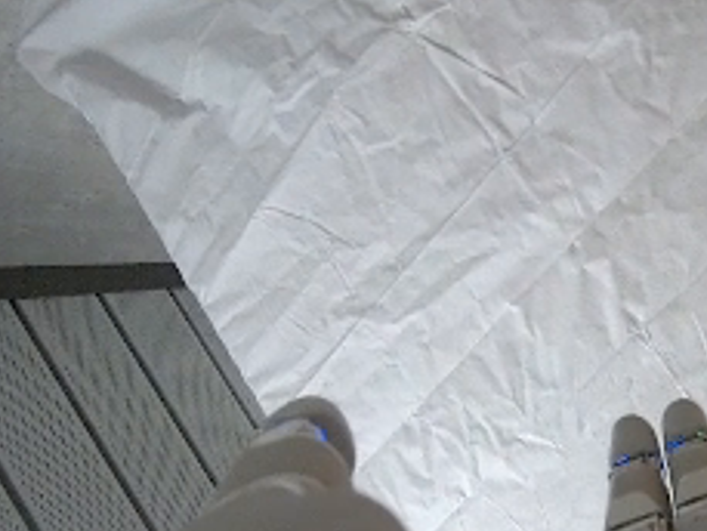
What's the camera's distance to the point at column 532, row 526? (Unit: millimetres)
I'd say 743 millimetres.
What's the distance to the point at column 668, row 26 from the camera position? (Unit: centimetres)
I'd say 65.9 centimetres.
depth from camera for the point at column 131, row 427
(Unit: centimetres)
179.5 centimetres, roughly.
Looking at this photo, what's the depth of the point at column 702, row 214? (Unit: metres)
It's 0.634 metres away.
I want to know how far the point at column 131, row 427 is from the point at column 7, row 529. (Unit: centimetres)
Just about 35.6 centimetres.
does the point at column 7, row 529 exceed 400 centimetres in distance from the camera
No.
